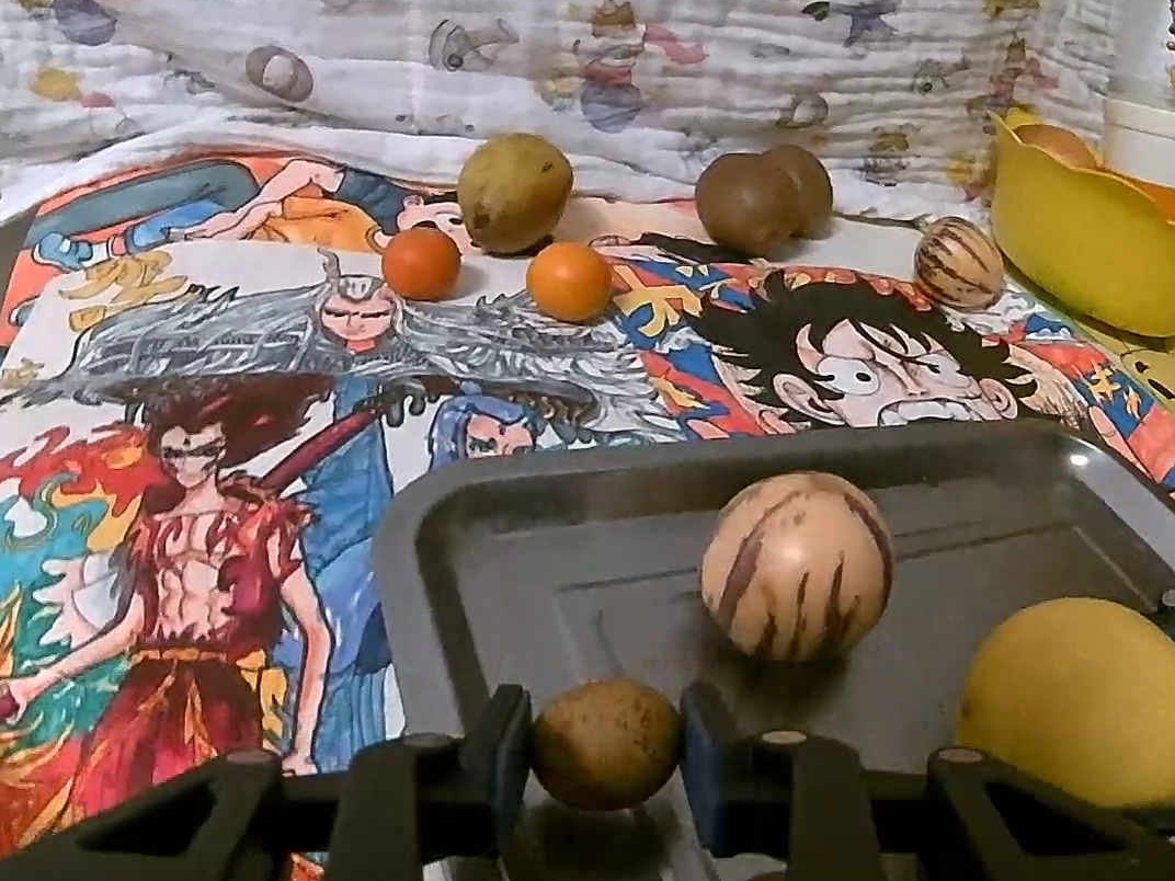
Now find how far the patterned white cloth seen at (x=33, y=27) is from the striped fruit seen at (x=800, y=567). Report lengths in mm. It comes to 460 mm.
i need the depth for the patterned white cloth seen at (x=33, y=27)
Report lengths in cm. Approximately 29.7 cm.
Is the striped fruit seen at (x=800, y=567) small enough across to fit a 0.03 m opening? no
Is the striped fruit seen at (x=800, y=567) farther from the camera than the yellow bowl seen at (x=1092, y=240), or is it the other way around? The yellow bowl, by depth.
